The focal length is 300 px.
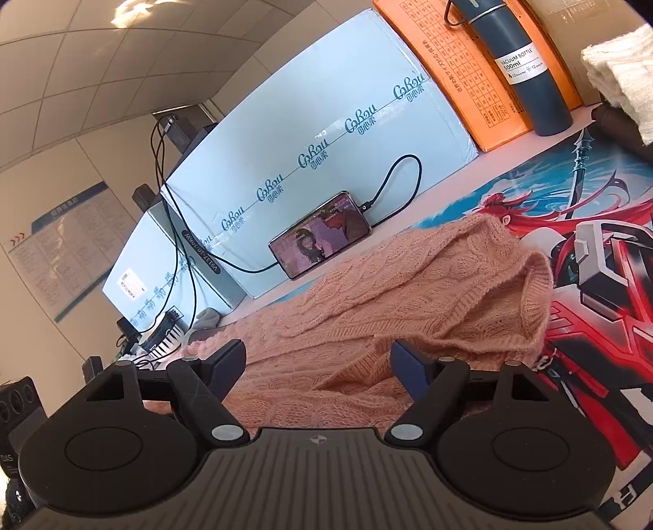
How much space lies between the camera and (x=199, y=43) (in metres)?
2.339

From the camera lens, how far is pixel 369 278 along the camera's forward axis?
0.906 feet

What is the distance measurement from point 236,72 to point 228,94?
14.43 inches

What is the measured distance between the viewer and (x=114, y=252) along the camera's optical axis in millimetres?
2143

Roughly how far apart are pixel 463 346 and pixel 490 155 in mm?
350

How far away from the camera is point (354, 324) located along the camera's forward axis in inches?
9.68

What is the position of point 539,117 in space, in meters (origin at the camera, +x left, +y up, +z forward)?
(-0.286, 0.198, 0.273)

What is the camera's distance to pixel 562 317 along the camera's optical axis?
11.9 centimetres

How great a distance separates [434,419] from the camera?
60mm

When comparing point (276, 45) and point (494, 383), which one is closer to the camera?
point (494, 383)

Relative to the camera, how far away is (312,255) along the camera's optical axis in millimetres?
474

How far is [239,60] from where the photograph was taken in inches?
131.38

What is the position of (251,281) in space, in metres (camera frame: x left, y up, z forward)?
(0.117, -0.018, 0.548)

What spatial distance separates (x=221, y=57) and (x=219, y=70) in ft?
0.967

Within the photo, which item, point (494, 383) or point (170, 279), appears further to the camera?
point (170, 279)

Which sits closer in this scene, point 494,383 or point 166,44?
point 494,383

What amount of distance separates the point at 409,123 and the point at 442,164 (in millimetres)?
77

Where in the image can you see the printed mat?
(592, 261)
